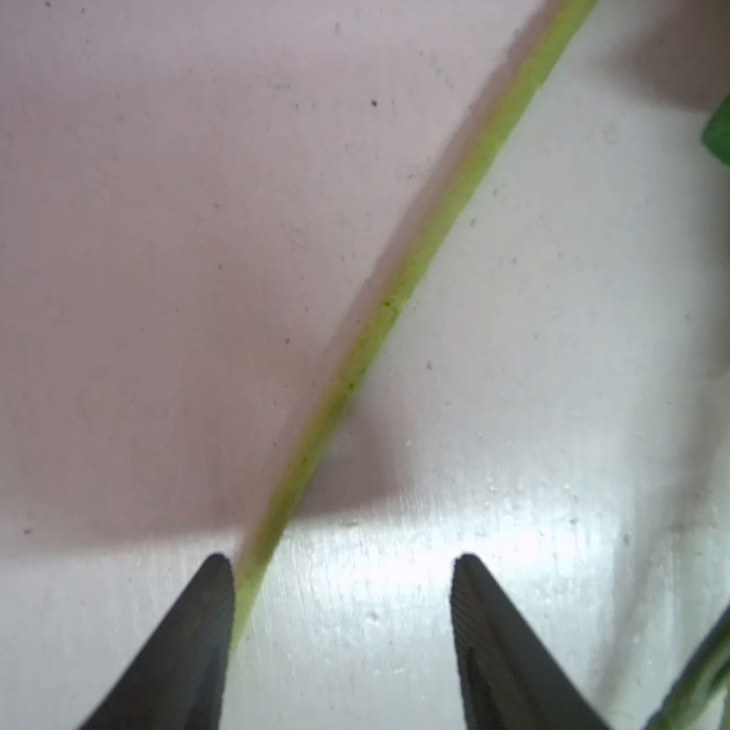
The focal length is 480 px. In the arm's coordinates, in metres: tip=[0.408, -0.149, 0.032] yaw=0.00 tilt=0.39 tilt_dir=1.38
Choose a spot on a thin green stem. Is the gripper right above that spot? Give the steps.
Thin green stem: at (467, 178)
Where the gripper would land: (330, 532)
Gap right in the picture ~ 0.031 m
Gap up in the picture ~ 0.078 m
Picture right, in the arm's axes = (cos(yaw), sin(yaw)) = (cos(0.00), sin(0.00)) = (1.000, 0.000)
Picture up, in the arm's axes = (-sin(yaw), cos(yaw)) = (0.000, 1.000)
Move = gap right * picture right + gap up * picture up = 0.031 * (1.000, 0.000) + 0.078 * (0.000, 1.000) = (0.031, 0.078) m
Goal = tip + move = (0.408, -0.149) + (0.031, 0.078) = (0.439, -0.071) m
Distance to move = sqrt(0.031**2 + 0.078**2) = 0.084 m
Lined up (within 0.02 m)? 0.084 >= 0.02, so no
